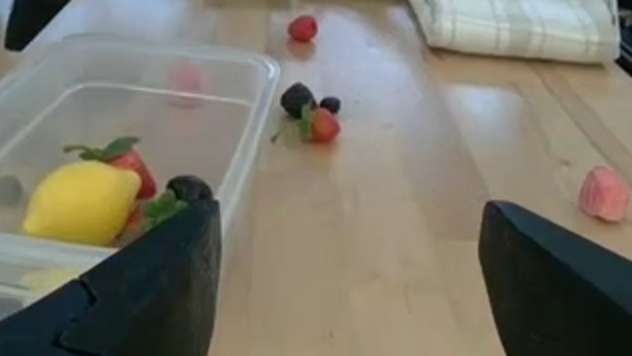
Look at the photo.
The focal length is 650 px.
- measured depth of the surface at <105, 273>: 77 mm
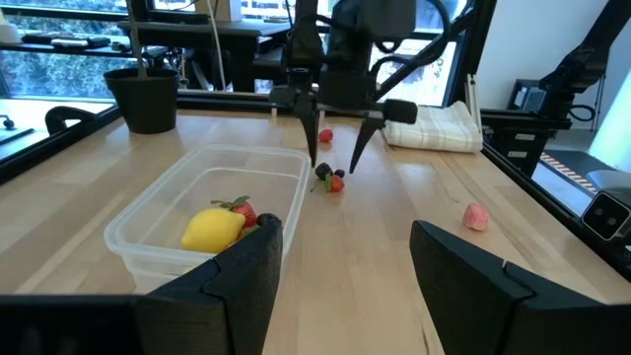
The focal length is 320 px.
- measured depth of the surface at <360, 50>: 337 mm
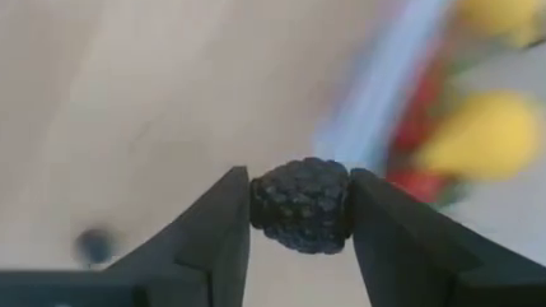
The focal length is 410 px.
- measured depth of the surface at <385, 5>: 221 mm
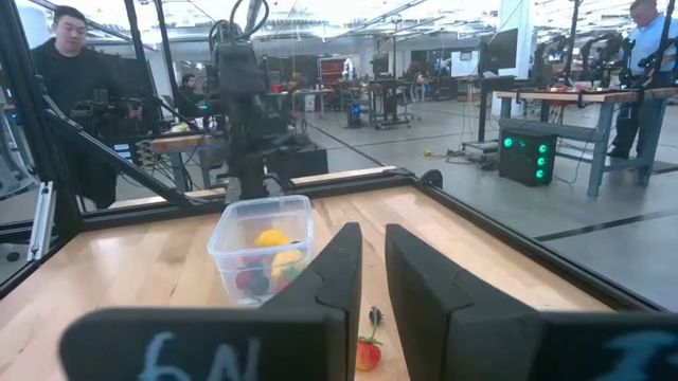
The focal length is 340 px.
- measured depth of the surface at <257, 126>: 525 mm
